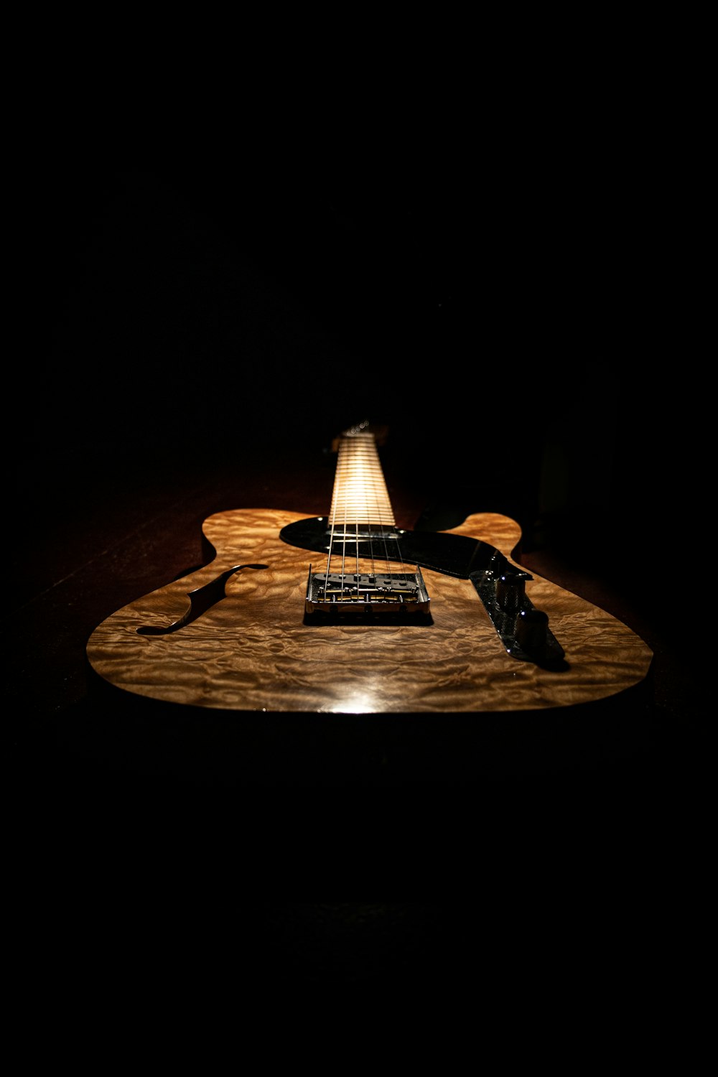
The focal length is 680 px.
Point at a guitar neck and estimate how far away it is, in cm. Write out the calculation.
Position in the image: (360, 486)
Edge pixels: (357, 431), (362, 528)
Size in pixels = sqrt((362 - 357)**2 + (528 - 431)**2) = 97 px
Actual size ~ 9.8 cm
Depth = focal length * actual size / size in pixels = 680 * 9.8 / 97 = 68.7 cm
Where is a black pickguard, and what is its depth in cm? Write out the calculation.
Position in the image: (406, 548)
Edge pixels: (281, 531), (507, 561)
Size in pixels = sqrt((507 - 281)**2 + (561 - 531)**2) = 228 px
Actual size ~ 18.1 cm
Depth = focal length * actual size / size in pixels = 680 * 18.1 / 228 = 54.0 cm
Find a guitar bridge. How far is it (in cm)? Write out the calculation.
Position in the image: (366, 592)
Edge pixels: (307, 592), (427, 592)
Size in pixels = 427 - 307 = 120 px
Actual size ~ 7.8 cm
Depth = focal length * actual size / size in pixels = 680 * 7.8 / 120 = 44.2 cm
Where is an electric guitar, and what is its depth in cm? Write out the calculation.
Position in the image: (362, 618)
Edge pixels: (113, 614), (647, 648)
Size in pixels = sqrt((647 - 113)**2 + (648 - 614)**2) = 535 px
Actual size ~ 32.0 cm
Depth = focal length * actual size / size in pixels = 680 * 32.0 / 535 = 40.7 cm
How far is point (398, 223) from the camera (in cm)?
68.7
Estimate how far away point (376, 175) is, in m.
0.65
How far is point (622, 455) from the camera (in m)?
0.83
